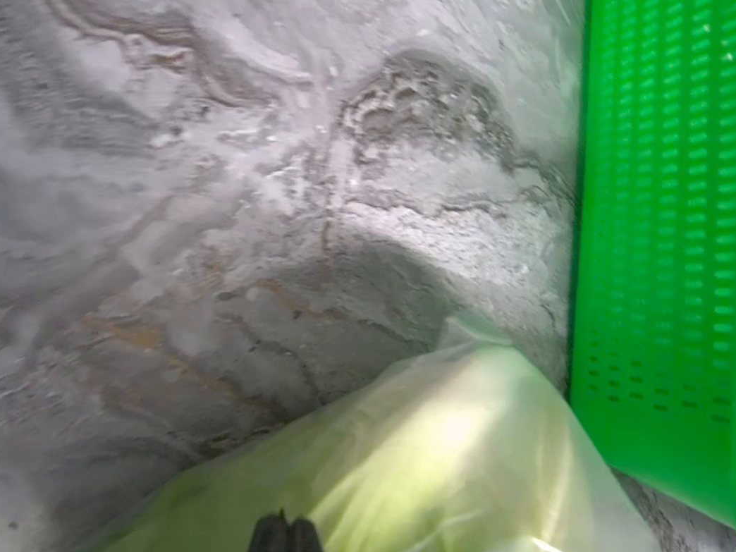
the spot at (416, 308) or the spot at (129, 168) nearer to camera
spot at (129, 168)
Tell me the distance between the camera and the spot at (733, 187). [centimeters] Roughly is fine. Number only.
24
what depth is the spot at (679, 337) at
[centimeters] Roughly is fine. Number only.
25
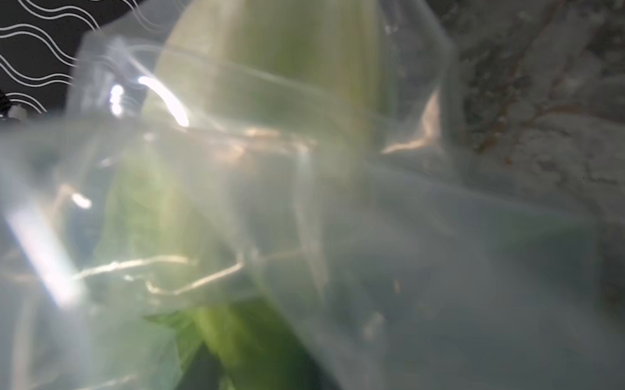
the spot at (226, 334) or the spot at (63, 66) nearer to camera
spot at (226, 334)
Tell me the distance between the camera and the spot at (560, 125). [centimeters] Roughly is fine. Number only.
9
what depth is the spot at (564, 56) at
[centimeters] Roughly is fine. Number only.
9
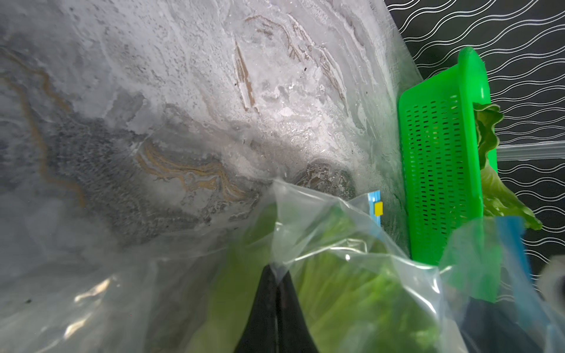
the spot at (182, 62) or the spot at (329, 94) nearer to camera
spot at (182, 62)
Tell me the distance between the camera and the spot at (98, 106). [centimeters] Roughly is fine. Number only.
11
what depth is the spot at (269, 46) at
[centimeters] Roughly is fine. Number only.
18
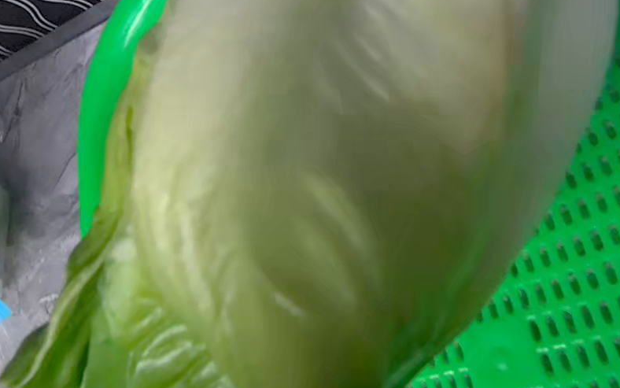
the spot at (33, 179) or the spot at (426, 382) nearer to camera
spot at (426, 382)
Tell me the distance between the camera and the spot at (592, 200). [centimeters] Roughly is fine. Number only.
19
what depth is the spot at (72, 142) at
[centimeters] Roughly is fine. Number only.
43
